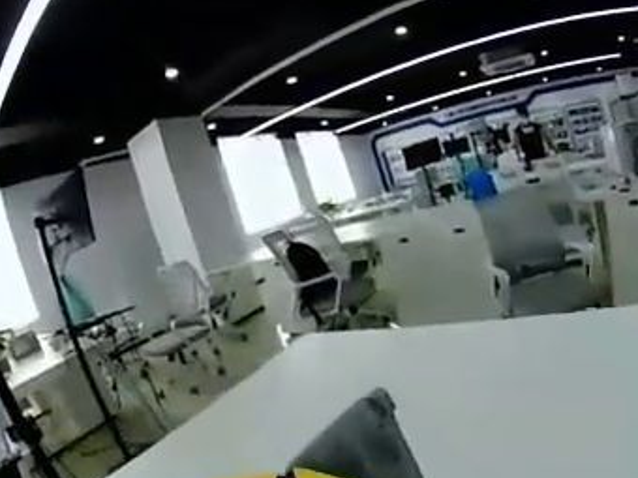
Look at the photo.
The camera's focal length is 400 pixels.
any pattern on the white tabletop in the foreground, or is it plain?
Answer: plain, no pattern
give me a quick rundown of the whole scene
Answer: It's a tilted, slightly blurry view of an open office or lab with a black ceiling and strip lights. A white tabletop fills the foreground, with several office chairs and more white desks behind it. There are bright windows along the far wall, and a person in a dark top in the background on the right.
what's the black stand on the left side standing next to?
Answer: It's standing next to a white desk with some items on it.
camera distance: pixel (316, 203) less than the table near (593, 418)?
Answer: No
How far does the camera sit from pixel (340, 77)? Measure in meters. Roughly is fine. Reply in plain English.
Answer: That's 5.3 metres.
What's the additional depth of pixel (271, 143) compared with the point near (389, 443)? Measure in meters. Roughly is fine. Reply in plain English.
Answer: 5.6 metres.
